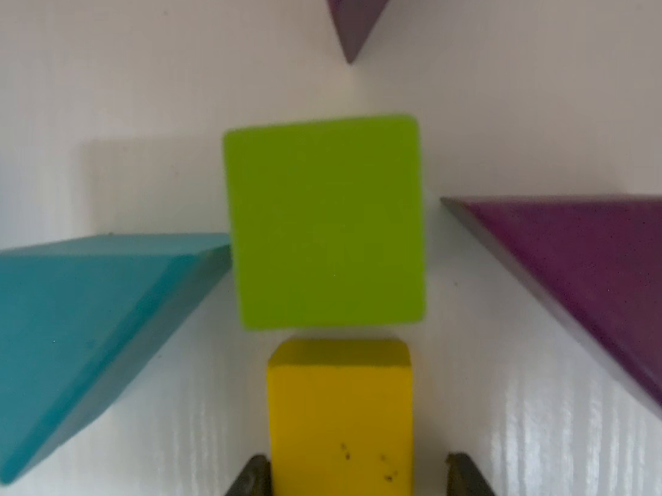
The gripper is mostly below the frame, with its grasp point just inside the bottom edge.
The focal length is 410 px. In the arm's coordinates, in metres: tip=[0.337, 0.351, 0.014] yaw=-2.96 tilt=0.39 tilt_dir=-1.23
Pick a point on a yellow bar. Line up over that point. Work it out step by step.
Yellow bar: at (340, 415)
Where the gripper would land: (356, 481)
Offset right in the image ≈ -0.002 m
Offset up in the image ≈ 0.020 m
Image right, in the arm's axes = (cos(yaw), sin(yaw)) = (cos(-2.96), sin(-2.96)) = (-0.984, -0.181)
Image up, in the arm's axes = (-sin(yaw), cos(yaw)) = (0.181, -0.984)
Move = offset right * image right + offset up * image up = -0.002 * (-0.984, -0.181) + 0.020 * (0.181, -0.984) = (0.006, -0.019) m
New position = tip + move = (0.337, 0.351) + (0.006, -0.019) = (0.343, 0.332) m
Length of the move = sqrt(0.006^2 + (-0.019)^2) = 0.01992 m
Lined up to begin with (within 0.02 m)? 0.01992 < 0.02, so yes
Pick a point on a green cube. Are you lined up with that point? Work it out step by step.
Green cube: at (324, 221)
Where the gripper would land: (356, 481)
Offset right in the image ≈ -0.005 m
Offset up in the image ≈ 0.057 m
Image right, in the arm's axes = (cos(yaw), sin(yaw)) = (cos(-2.96), sin(-2.96)) = (-0.984, -0.181)
Image up, in the arm's axes = (-sin(yaw), cos(yaw)) = (0.181, -0.984)
Move = offset right * image right + offset up * image up = -0.005 * (-0.984, -0.181) + 0.057 * (0.181, -0.984) = (0.015, -0.055) m
New position = tip + move = (0.337, 0.351) + (0.015, -0.055) = (0.352, 0.296) m
Length of the move = sqrt(0.015^2 + (-0.055)^2) = 0.057 m
Lined up (within 0.02 m)? 0.057 >= 0.02, so no
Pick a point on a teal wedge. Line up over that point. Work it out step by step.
Teal wedge: at (80, 334)
Where the gripper would land: (356, 481)
Offset right in the image ≈ -0.049 m
Offset up in the image ≈ 0.038 m
Image right, in the arm's axes = (cos(yaw), sin(yaw)) = (cos(-2.96), sin(-2.96)) = (-0.984, -0.181)
Image up, in the arm's axes = (-sin(yaw), cos(yaw)) = (0.181, -0.984)
Move = offset right * image right + offset up * image up = -0.049 * (-0.984, -0.181) + 0.038 * (0.181, -0.984) = (0.055, -0.029) m
New position = tip + move = (0.337, 0.351) + (0.055, -0.029) = (0.392, 0.322) m
Length of the move = sqrt(0.055^2 + (-0.029)^2) = 0.062 m
Lined up to begin with (within 0.02 m)? 0.062 >= 0.02, so no
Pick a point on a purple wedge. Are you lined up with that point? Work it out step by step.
Purple wedge: at (612, 296)
Where the gripper would land: (356, 481)
Offset right in the image ≈ 0.042 m
Offset up in the image ≈ 0.046 m
Image right, in the arm's axes = (cos(yaw), sin(yaw)) = (cos(-2.96), sin(-2.96)) = (-0.984, -0.181)
Image up, in the arm's axes = (-sin(yaw), cos(yaw)) = (0.181, -0.984)
Move = offset right * image right + offset up * image up = 0.042 * (-0.984, -0.181) + 0.046 * (0.181, -0.984) = (-0.033, -0.053) m
New position = tip + move = (0.337, 0.351) + (-0.033, -0.053) = (0.304, 0.298) m
Length of the move = sqrt((-0.033)^2 + (-0.053)^2) = 0.062 m
Lined up (within 0.02 m)? 0.062 >= 0.02, so no
